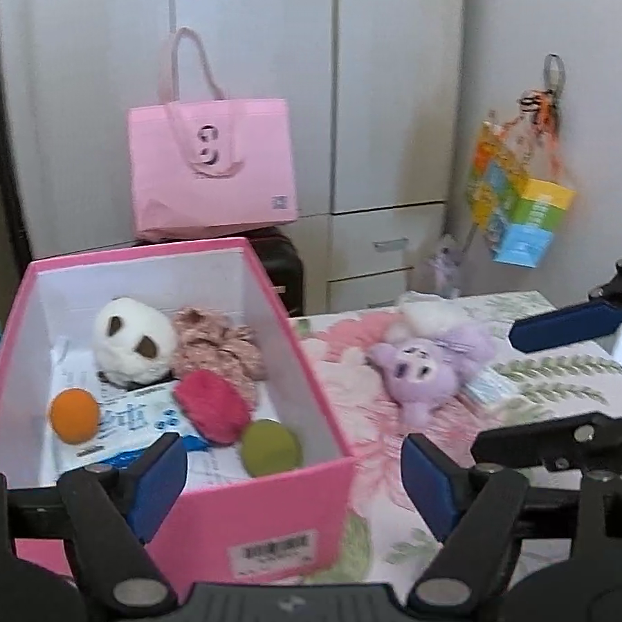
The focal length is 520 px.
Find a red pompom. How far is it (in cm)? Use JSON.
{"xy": [213, 406], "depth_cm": 37.2}
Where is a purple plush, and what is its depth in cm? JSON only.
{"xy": [424, 362], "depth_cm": 43.8}
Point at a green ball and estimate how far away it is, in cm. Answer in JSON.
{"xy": [270, 447], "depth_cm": 36.6}
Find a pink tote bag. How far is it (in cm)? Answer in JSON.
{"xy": [213, 172], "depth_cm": 95.6}
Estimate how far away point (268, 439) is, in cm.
36.9
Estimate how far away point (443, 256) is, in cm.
131.9
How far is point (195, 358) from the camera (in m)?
0.436
